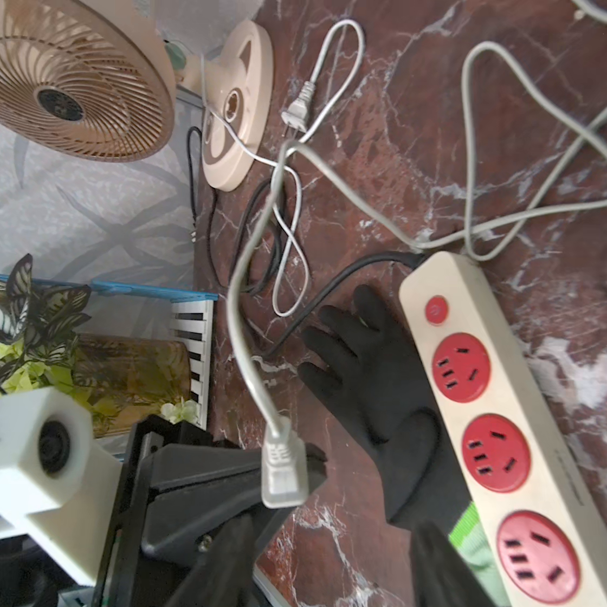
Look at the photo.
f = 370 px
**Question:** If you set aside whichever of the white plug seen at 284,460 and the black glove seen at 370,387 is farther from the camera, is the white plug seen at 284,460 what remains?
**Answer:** yes

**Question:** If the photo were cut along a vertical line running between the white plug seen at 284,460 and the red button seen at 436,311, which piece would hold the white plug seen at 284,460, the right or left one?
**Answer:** left

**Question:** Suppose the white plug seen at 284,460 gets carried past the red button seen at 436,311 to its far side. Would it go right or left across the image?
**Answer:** right

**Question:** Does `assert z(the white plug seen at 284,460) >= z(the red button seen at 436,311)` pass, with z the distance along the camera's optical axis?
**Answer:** no

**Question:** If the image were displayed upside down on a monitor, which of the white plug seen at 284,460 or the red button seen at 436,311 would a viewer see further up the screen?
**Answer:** the white plug

